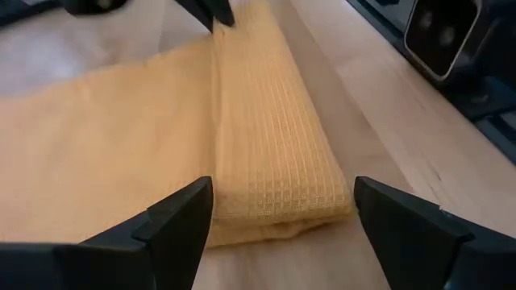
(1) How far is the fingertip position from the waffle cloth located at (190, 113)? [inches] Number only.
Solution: 4.1
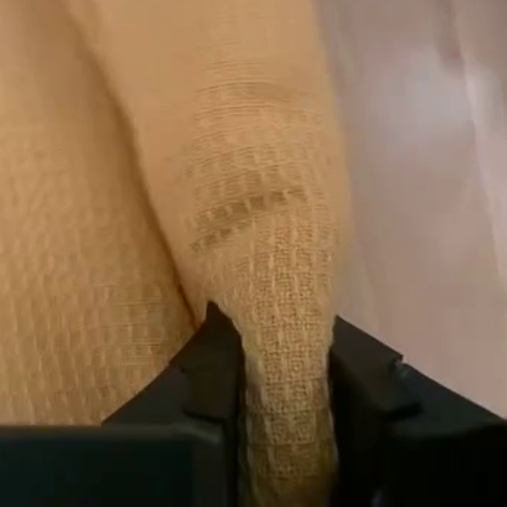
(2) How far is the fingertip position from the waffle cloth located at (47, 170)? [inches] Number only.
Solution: 2.7
